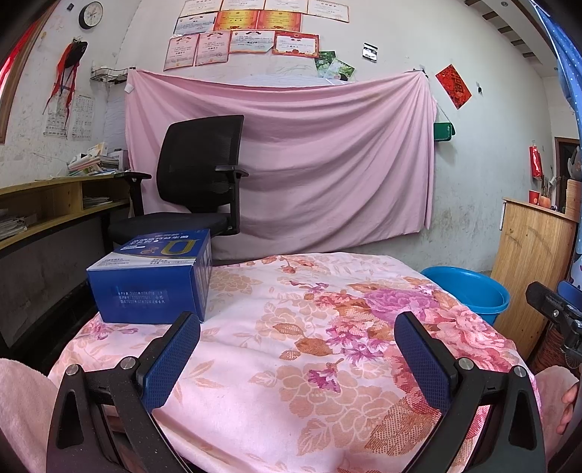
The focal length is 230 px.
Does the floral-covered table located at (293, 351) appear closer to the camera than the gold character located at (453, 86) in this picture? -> yes
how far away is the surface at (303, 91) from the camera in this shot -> around 107.4 centimetres
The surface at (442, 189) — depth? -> around 138.8 centimetres
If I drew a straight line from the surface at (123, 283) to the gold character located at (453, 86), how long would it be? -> around 217.1 centimetres
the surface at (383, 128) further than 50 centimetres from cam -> yes
